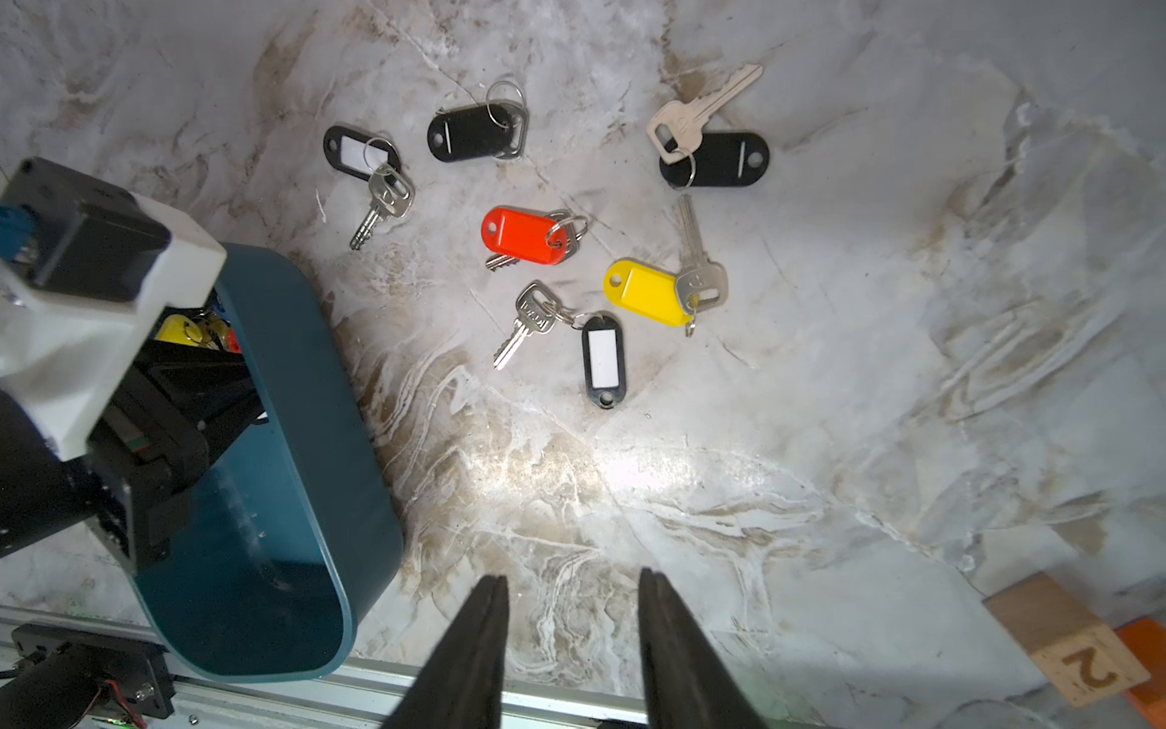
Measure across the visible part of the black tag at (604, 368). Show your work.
Actual size ≈ 4.9 cm
Edges: (600, 314), (607, 408)
Size in the image = √((607 - 600)² + (408 - 314)²) = 94 px
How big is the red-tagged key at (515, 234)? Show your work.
Actual size ≈ 5.0 cm
Edges: (482, 227), (569, 246)
Size in the image = √((569 - 482)² + (246 - 227)²) = 89 px
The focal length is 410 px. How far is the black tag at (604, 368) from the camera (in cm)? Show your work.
Depth = focal length × actual size / size in the image = 410 × 4.9 / 94 = 21.4 cm
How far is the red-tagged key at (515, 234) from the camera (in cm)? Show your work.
Depth = focal length × actual size / size in the image = 410 × 5.0 / 89 = 23.0 cm
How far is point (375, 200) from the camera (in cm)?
23.3
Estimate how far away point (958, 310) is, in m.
0.18
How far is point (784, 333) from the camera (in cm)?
20.0
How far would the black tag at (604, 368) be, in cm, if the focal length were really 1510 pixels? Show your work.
Depth = focal length × actual size / size in the image = 1510 × 4.9 / 94 = 78.7 cm
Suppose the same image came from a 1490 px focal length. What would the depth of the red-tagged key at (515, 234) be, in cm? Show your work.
Depth = focal length × actual size / size in the image = 1490 × 5.0 / 89 = 83.7 cm
